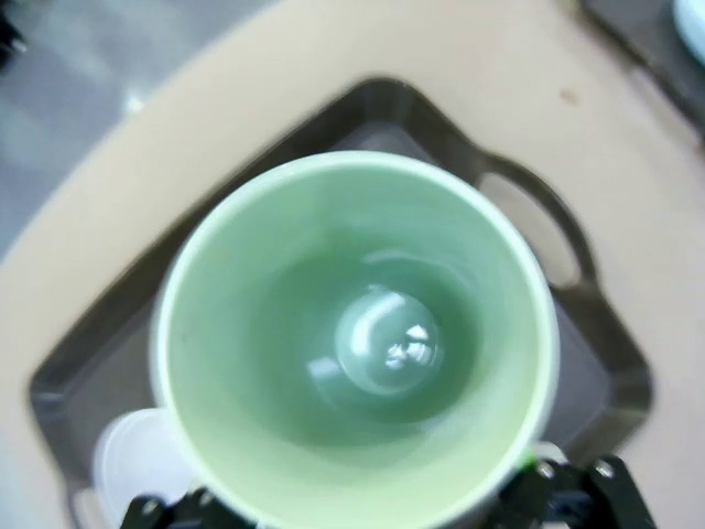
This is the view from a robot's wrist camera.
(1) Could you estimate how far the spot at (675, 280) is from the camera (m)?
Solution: about 0.24m
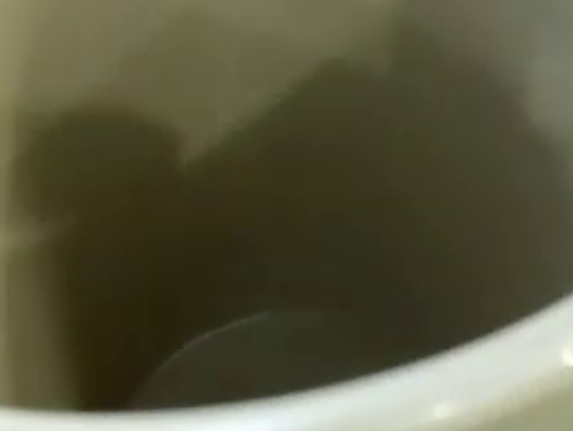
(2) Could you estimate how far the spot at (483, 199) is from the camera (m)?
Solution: about 0.12m
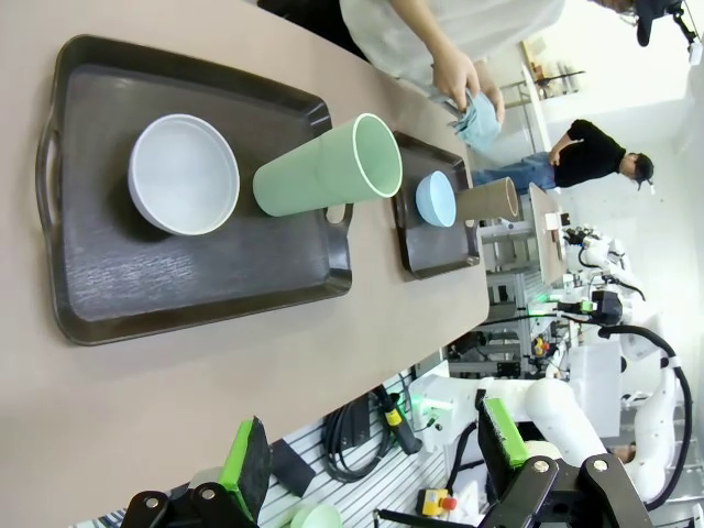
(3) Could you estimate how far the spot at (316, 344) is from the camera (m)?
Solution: about 0.61m
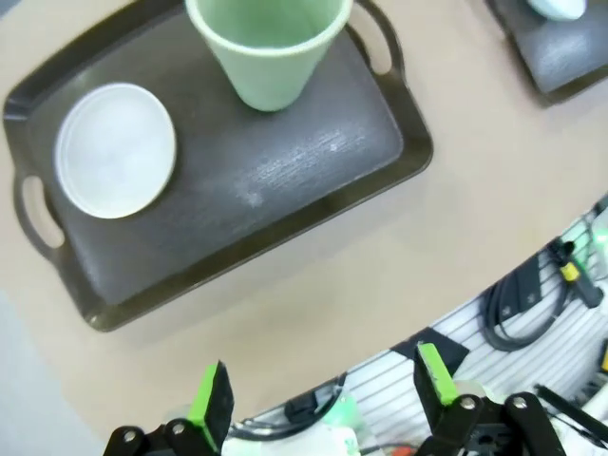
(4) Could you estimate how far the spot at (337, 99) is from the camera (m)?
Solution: about 0.33m
